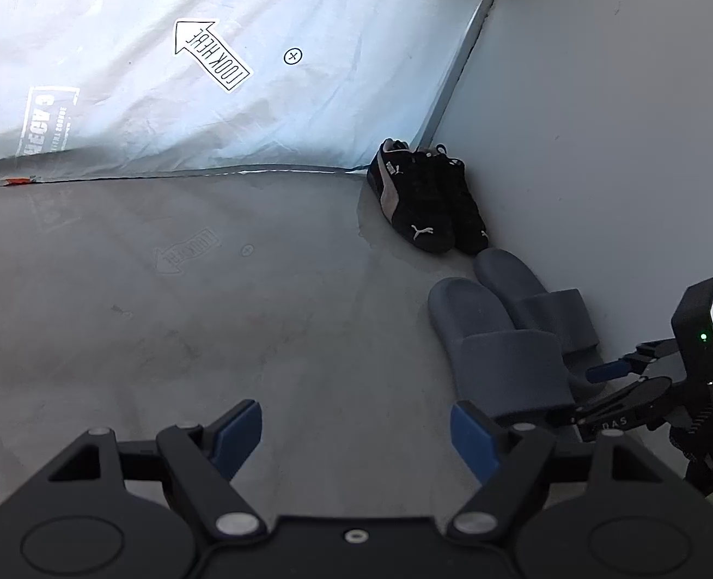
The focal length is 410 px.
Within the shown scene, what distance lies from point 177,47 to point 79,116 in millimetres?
172

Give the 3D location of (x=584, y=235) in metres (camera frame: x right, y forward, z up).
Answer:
(0.304, 0.484, 0.075)

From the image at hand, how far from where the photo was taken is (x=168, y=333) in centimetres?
33.0

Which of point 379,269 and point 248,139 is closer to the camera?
point 379,269

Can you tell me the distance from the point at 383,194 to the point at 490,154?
19.3 centimetres

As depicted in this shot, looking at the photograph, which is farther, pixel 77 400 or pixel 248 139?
pixel 248 139

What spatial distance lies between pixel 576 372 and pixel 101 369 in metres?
0.466

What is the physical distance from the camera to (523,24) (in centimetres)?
51.8

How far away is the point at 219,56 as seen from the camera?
0.478 metres

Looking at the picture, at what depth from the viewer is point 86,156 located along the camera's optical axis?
0.481 metres

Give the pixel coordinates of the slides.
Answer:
(509, 331)

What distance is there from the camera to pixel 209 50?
0.466 metres

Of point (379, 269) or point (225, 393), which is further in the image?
point (379, 269)

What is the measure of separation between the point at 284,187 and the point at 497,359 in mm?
391

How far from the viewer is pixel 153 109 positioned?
0.490 m

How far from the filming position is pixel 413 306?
1.527 feet

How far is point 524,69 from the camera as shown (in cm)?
53.4

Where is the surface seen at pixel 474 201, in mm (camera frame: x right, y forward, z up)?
(189, 632, 142)
